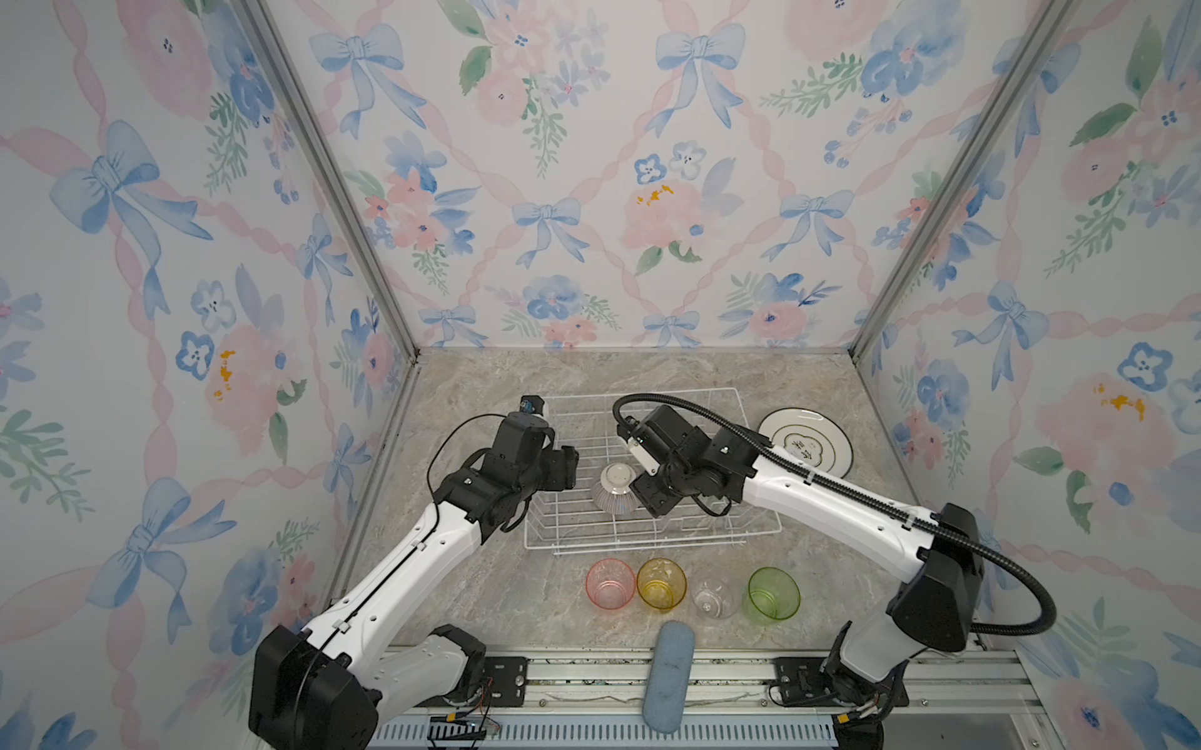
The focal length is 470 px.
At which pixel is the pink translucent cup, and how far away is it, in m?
(610, 583), 0.853 m
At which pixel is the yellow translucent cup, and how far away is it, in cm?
(661, 582), 84.9 cm
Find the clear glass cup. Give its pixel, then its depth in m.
(717, 596), 0.834 m
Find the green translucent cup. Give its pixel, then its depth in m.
(772, 595), 0.837 m
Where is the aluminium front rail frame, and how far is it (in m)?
(461, 689), 0.661 m
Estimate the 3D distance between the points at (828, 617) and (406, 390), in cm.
105.3
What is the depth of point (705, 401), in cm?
114.1
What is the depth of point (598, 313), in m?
1.183
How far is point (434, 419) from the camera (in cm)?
109.0
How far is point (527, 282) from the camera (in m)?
1.104
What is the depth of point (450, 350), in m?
1.233
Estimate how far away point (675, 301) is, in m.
1.159
